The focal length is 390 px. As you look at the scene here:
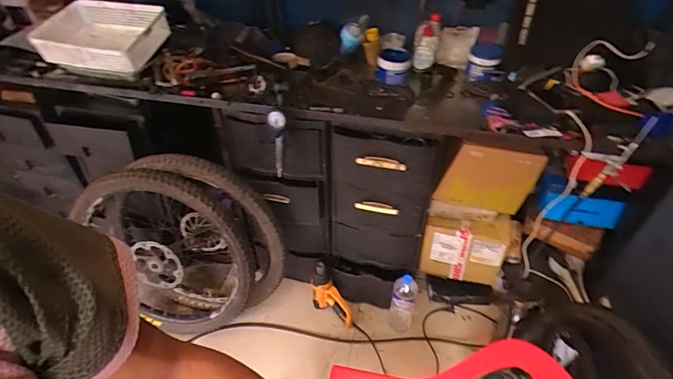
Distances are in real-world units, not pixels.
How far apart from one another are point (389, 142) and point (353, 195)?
0.24 meters

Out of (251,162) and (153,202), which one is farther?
(153,202)

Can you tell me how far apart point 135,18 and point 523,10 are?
1180mm

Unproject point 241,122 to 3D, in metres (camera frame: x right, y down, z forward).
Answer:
(-0.289, -0.203, 1.192)

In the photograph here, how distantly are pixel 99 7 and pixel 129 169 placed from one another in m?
0.51

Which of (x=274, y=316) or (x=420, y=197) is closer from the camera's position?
(x=420, y=197)

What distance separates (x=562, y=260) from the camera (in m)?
1.33

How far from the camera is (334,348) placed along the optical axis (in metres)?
1.51

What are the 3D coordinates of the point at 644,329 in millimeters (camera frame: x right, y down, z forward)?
(806, 367, 1028)

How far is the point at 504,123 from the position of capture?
1053 mm

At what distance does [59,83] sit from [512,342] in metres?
1.47

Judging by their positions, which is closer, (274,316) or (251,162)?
(251,162)

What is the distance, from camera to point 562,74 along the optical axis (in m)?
1.19

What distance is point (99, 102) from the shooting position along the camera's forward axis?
130.5cm

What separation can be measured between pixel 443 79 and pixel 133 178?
1.03 meters

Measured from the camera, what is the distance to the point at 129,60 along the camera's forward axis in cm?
111.0

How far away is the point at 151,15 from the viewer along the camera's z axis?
4.035ft

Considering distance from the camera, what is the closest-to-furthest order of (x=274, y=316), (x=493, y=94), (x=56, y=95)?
(x=493, y=94)
(x=56, y=95)
(x=274, y=316)

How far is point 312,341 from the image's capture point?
1.53m

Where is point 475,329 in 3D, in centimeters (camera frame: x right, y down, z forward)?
(52.8, 53.0, 149.4)

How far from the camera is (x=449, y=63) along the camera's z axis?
1.34 metres

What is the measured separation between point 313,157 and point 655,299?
1.03 metres

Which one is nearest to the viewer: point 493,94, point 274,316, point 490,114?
point 490,114
